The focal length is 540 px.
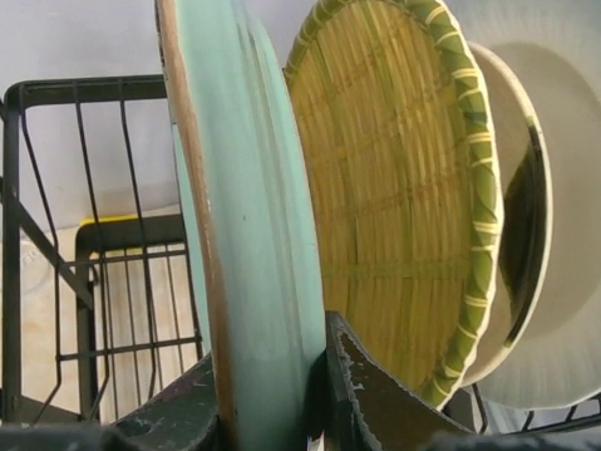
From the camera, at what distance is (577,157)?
19.2cm

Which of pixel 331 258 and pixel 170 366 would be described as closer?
pixel 331 258

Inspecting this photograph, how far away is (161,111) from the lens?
1.281 ft

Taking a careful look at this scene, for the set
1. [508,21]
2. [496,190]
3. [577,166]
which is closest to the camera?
[496,190]

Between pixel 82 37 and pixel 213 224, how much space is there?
0.290 meters

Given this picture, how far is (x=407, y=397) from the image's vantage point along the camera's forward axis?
84 mm

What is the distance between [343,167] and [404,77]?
0.214ft

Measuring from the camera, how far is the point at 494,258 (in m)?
0.142

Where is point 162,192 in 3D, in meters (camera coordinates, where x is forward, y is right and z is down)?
(0.475, -0.120, -0.028)

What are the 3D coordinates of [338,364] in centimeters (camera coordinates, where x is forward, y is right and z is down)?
(9.9, 0.7, 2.6)

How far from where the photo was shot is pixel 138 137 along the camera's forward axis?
41.0 cm

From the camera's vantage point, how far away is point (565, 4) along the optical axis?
18.6 cm

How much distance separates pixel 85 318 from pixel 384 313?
29.0cm

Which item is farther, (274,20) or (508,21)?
(274,20)

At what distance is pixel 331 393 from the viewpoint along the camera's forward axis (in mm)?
86

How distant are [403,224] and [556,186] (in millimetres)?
58

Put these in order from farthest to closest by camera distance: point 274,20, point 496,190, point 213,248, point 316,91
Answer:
point 274,20
point 316,91
point 496,190
point 213,248

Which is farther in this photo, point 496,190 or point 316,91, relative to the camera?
point 316,91

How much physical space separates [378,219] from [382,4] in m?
0.081

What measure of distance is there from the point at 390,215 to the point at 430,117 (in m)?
0.048

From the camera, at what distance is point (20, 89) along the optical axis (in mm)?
256

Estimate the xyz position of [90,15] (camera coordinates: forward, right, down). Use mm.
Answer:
(311, -118, -118)

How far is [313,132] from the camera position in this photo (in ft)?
0.871
